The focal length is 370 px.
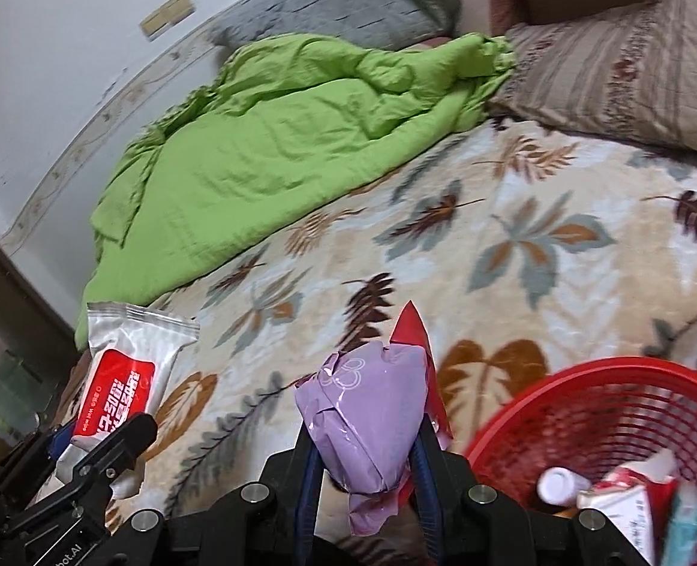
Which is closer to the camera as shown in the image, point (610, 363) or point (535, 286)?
point (610, 363)

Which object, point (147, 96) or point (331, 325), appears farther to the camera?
point (147, 96)

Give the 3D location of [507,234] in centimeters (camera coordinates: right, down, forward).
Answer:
(15.9, -5.3, 34.7)

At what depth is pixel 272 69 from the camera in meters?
0.793

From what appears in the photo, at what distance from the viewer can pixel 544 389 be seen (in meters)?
0.200

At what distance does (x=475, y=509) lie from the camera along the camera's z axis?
66mm

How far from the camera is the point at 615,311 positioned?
22.6cm

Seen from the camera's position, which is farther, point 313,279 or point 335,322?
point 313,279

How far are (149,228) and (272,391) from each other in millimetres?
649

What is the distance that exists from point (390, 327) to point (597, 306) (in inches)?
7.11

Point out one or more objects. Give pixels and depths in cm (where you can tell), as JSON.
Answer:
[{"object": "crumpled purple wrapper", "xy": [370, 411], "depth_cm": 10.0}, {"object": "red wrapper", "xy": [418, 336]}]

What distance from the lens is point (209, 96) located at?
3.051 feet

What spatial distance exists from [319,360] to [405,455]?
0.845 feet

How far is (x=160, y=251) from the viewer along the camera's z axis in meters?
0.776

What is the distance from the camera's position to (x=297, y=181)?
2.417ft

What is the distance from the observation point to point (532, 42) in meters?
0.577

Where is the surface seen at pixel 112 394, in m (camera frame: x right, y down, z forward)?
(-0.131, 0.057, 0.166)

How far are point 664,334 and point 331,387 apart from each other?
0.858 feet
